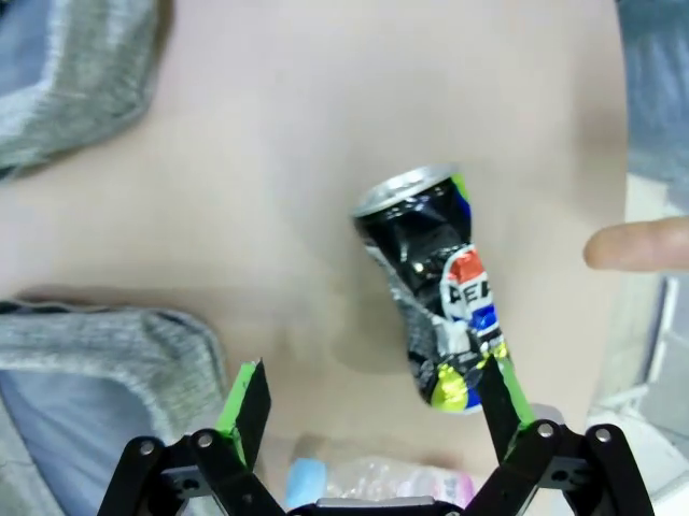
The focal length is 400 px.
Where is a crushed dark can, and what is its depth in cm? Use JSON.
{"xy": [412, 219], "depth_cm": 14.3}
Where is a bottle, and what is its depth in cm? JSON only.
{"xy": [374, 478], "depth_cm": 21.4}
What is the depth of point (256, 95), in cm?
17.2
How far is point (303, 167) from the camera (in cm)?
18.3
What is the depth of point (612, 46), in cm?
17.0
